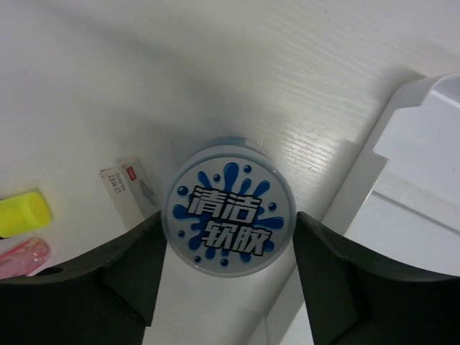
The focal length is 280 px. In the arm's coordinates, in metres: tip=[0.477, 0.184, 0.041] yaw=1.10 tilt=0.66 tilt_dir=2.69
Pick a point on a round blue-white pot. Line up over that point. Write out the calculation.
Round blue-white pot: at (230, 215)
Going straight down, the gripper lands at: (229, 217)
Error right in the picture ≈ 0.001 m
Error up in the picture ≈ 0.006 m
Picture right, in the arm's axes = (cos(yaw), sin(yaw)) = (cos(1.10), sin(1.10)) = (0.454, 0.891)
Picture up, in the arm's axes = (-sin(yaw), cos(yaw)) = (-0.891, 0.454)
Move = error right × picture right + error up × picture up = 0.001 × (0.454, 0.891) + 0.006 × (-0.891, 0.454) = (-0.005, 0.004) m
New position = tip + move = (0.477, 0.184) + (-0.005, 0.004) = (0.472, 0.188) m
Distance to move = √((-0.005)² + 0.004²) = 0.006 m
Already lined up (within 0.02 m)? 0.006 < 0.02, so yes
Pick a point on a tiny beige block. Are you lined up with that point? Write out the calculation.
Tiny beige block: at (129, 189)
Going straight down, the gripper lands at: (229, 217)
Error right in the picture ≈ -0.062 m
Error up in the picture ≈ 0.009 m
Picture right, in the arm's axes = (cos(yaw), sin(yaw)) = (cos(1.10), sin(1.10)) = (0.454, 0.891)
Picture up, in the arm's axes = (-sin(yaw), cos(yaw)) = (-0.891, 0.454)
Move = error right × picture right + error up × picture up = -0.062 × (0.454, 0.891) + 0.009 × (-0.891, 0.454) = (-0.036, -0.051) m
New position = tip + move = (0.477, 0.184) + (-0.036, -0.051) = (0.441, 0.133) m
Distance to move = √((-0.036)² + (-0.051)²) = 0.062 m
Lined up (within 0.02 m)? 0.062 ≥ 0.02, so no
